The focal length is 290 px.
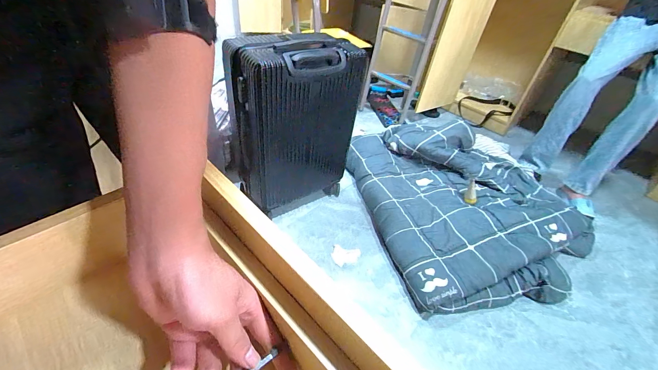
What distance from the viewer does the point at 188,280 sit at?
20.3 centimetres

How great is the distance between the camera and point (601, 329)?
3.294 feet

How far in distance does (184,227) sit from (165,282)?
0.130 feet

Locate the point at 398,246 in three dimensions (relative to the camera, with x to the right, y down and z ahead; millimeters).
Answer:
(264, 232, 1115)

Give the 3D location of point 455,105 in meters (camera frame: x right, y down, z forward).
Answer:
(0.866, -0.544, 2.003)

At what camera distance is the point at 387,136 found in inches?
56.01

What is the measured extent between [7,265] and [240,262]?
0.20 meters

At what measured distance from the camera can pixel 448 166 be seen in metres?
1.34

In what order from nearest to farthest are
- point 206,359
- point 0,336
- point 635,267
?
point 206,359, point 0,336, point 635,267

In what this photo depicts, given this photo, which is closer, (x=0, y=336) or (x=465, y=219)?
(x=0, y=336)

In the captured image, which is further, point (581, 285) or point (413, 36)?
point (413, 36)

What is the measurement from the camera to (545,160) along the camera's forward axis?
152.6 cm

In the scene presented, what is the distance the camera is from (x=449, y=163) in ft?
4.40

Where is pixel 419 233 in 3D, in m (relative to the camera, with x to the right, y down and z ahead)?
(0.344, 0.184, 1.111)

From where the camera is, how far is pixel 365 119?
1.94m

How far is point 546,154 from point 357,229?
1.14m

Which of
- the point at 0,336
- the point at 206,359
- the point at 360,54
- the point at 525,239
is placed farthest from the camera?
the point at 525,239

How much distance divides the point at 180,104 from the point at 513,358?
1106mm

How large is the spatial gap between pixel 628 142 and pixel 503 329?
1236 mm

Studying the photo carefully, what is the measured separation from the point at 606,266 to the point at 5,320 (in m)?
1.74

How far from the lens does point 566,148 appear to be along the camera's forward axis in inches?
57.03

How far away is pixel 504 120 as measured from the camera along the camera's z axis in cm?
193.7

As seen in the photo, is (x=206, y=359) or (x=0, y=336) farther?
(x=0, y=336)
